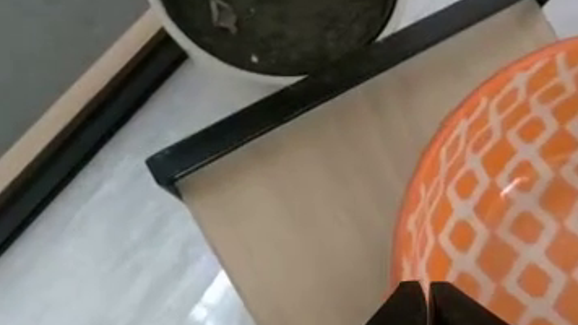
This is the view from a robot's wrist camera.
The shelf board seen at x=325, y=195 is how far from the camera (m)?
It's 0.236 m away.

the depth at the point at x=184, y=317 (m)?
The point at x=184, y=317 sits about 0.373 m away.

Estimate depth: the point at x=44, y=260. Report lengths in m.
0.381 m or so.

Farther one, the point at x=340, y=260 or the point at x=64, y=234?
Probably the point at x=64, y=234.

